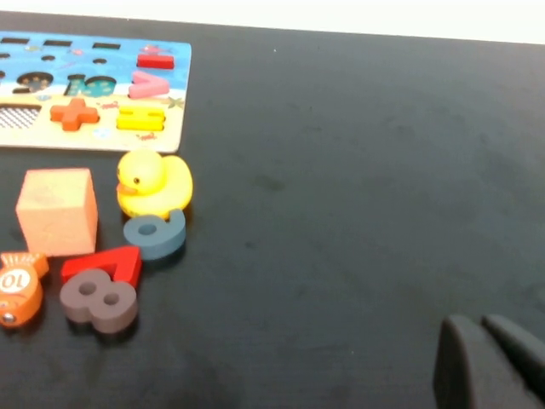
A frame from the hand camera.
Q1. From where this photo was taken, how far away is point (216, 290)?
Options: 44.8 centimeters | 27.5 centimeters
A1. 27.5 centimeters

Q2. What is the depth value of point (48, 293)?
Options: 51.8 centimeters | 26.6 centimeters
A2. 26.6 centimeters

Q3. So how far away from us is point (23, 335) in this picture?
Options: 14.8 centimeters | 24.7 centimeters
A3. 24.7 centimeters

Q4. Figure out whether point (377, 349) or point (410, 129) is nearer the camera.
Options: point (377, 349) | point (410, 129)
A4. point (377, 349)

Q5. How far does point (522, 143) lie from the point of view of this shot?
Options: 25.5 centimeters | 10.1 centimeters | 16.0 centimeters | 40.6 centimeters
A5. 40.6 centimeters

